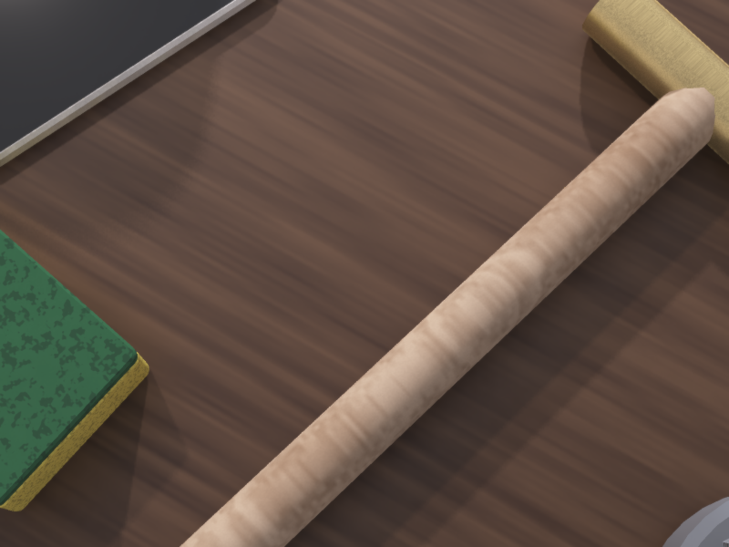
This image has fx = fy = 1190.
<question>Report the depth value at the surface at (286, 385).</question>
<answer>17.5 inches or so.</answer>
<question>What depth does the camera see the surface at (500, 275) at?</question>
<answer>Looks like 16.9 inches.</answer>
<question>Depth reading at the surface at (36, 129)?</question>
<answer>18.2 inches, roughly.</answer>
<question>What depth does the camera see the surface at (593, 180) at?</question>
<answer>About 17.4 inches.</answer>
